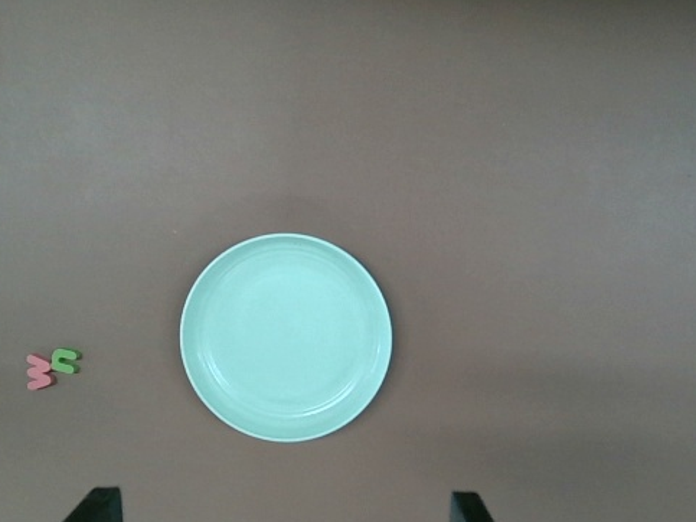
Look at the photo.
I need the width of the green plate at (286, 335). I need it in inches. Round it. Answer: 8 in.
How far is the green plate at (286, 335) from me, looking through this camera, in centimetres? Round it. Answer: 54 cm.
